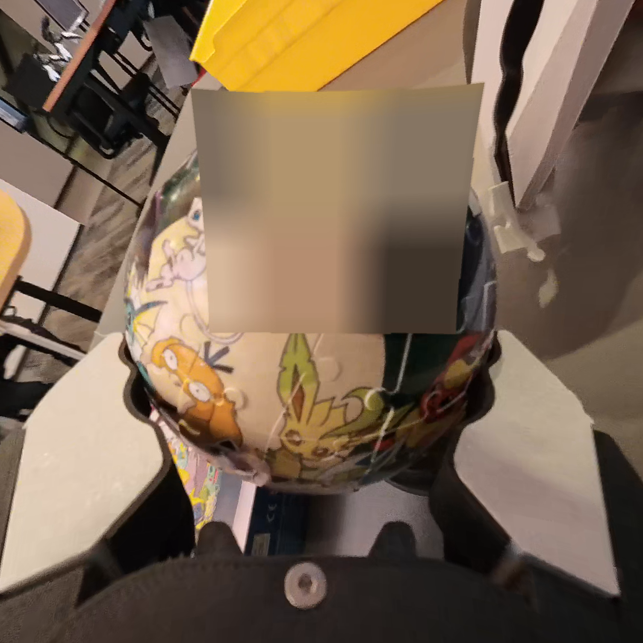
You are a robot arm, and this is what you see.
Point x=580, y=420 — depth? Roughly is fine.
~8 centimeters

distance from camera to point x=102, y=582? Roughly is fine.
~5 centimeters

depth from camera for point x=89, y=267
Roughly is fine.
~348 centimeters

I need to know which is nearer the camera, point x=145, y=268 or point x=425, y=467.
Point x=145, y=268

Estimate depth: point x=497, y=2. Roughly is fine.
~15 centimeters

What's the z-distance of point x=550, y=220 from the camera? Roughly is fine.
~14 centimeters

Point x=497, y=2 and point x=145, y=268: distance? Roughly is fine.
~18 centimeters

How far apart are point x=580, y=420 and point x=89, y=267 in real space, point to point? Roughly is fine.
~422 centimeters

